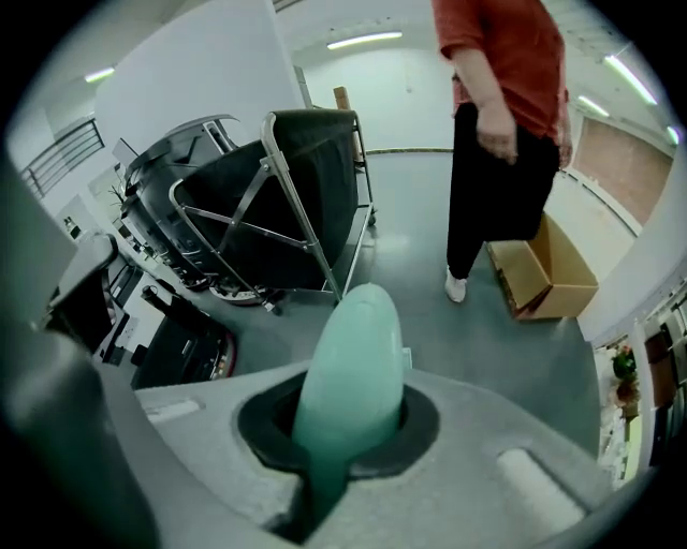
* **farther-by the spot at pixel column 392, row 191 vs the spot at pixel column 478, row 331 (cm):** 99
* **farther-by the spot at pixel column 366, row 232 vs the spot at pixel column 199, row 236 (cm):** 72
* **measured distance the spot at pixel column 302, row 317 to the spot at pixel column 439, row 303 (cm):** 73
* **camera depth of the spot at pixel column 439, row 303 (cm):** 74
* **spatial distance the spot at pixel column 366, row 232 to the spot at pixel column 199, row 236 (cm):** 104
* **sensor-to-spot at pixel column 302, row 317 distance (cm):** 87
